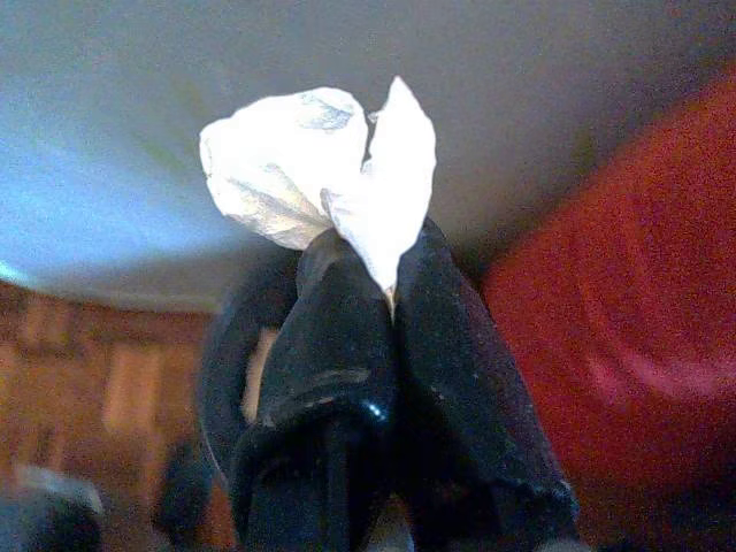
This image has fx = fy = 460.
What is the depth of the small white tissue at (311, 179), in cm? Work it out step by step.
Actual span ≈ 3.2 cm
Edges: (282, 244), (350, 95)
Span in the image = √((350 - 282)² + (244 - 95)²) = 164 px
Depth = focal length × actual span / span in the image = 460 × 3.2 / 164 = 9.0 cm
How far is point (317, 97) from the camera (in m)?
0.085
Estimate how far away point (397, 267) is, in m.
0.068
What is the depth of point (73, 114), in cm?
26.3
